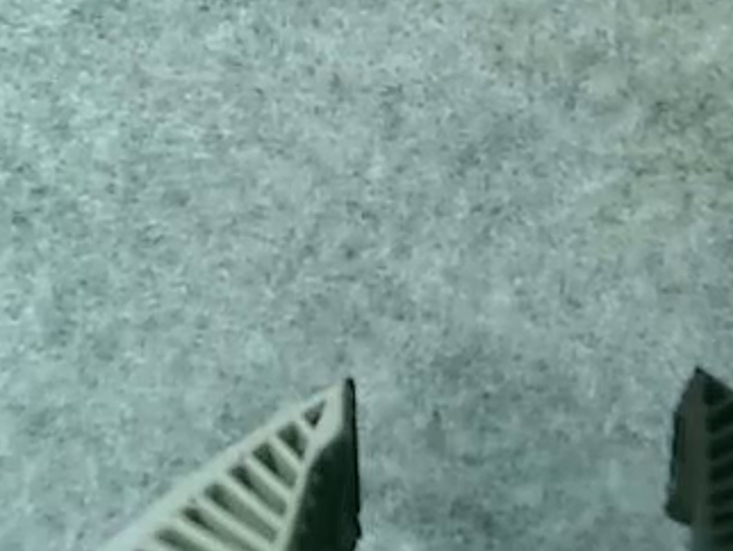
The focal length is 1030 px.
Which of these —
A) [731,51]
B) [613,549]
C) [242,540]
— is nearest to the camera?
[242,540]

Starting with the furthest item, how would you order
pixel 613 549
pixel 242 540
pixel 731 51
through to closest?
pixel 731 51
pixel 613 549
pixel 242 540

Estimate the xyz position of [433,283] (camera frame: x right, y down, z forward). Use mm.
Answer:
(12, 1, 177)

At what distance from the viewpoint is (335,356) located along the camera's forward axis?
174 millimetres

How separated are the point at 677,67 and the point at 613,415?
6.6 cm

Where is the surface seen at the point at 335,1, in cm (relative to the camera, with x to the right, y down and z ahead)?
(-0.6, -5.1, 18.9)

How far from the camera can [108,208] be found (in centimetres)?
18.1

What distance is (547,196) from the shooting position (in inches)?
7.09

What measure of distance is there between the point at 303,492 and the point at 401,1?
0.111m

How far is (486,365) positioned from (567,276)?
0.021 m

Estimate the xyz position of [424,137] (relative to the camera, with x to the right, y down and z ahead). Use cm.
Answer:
(1.0, -2.5, 18.3)

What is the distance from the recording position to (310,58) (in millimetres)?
187

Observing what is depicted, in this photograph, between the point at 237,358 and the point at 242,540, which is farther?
the point at 237,358

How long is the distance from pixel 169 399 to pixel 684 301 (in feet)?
0.291

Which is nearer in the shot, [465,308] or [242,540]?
[242,540]

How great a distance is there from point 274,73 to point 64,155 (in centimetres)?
3.9

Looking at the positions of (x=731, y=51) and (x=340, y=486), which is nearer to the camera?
(x=340, y=486)

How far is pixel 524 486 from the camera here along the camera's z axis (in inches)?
6.65

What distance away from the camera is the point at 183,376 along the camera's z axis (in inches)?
6.84

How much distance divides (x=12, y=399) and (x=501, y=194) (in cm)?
8.8

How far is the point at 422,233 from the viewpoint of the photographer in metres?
0.179

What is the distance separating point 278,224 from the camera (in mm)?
179

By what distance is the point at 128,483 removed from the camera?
170mm
